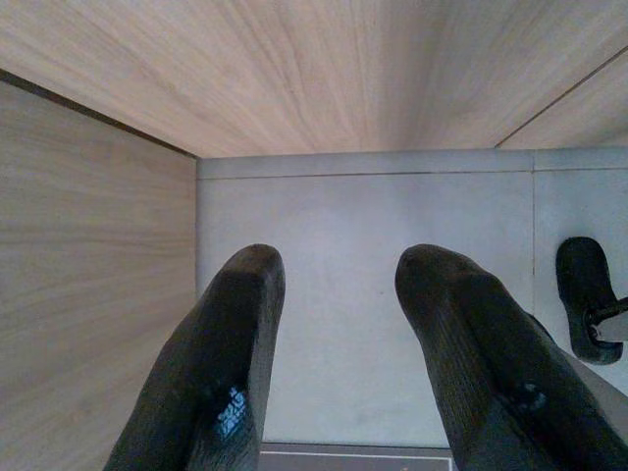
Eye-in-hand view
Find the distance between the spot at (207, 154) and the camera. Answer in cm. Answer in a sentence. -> The distance from the camera to the spot at (207, 154) is 68 centimetres.
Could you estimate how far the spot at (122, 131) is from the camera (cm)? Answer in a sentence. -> The camera is separated from the spot at (122, 131) by 50 centimetres.
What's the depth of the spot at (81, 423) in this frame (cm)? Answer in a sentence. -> The camera sees the spot at (81, 423) at a depth of 44 centimetres.
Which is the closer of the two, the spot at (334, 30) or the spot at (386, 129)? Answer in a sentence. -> From the camera's viewpoint, the closer of the spot at (334, 30) and the spot at (386, 129) is the spot at (334, 30).
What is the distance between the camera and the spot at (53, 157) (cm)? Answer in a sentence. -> From where the picture was taken, the spot at (53, 157) is about 39 centimetres away.
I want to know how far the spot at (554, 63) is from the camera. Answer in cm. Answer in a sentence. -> Relative to the camera, the spot at (554, 63) sits at a depth of 32 centimetres.
